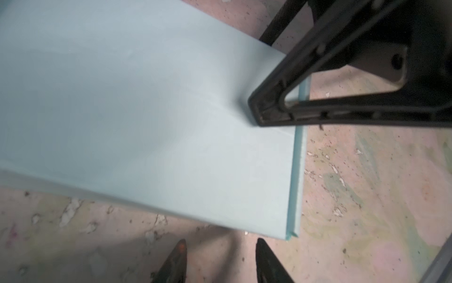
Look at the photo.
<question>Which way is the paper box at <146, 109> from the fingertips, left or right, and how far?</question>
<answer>The side offset from the fingertips to the paper box at <146, 109> works out to 3.6 cm left.</answer>
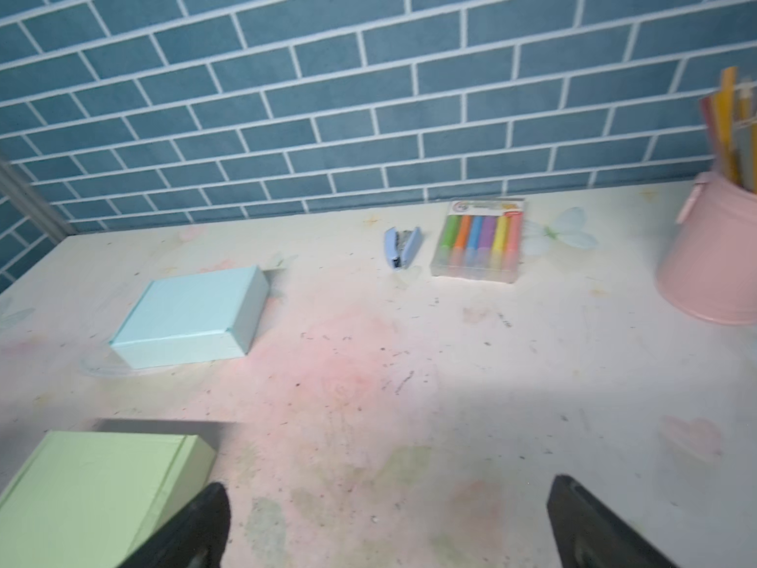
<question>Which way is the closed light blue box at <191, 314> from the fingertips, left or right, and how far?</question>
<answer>The side offset from the fingertips to the closed light blue box at <191, 314> works out to 22.0 cm left.</answer>
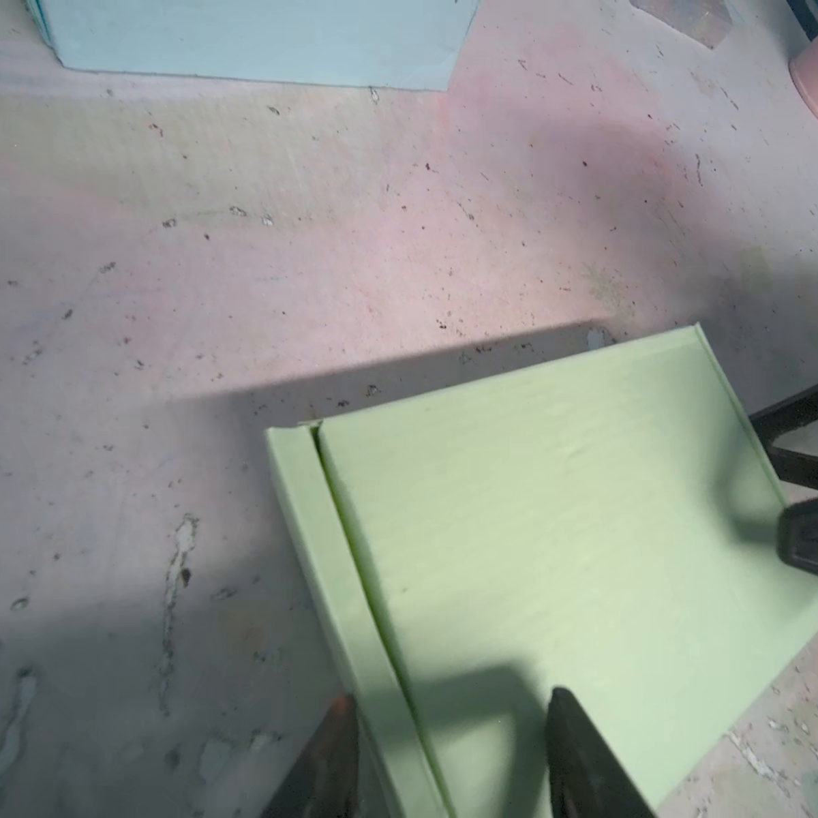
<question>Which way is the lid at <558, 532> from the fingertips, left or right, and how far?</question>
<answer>The side offset from the fingertips to the lid at <558, 532> works out to 2.9 cm right.</answer>
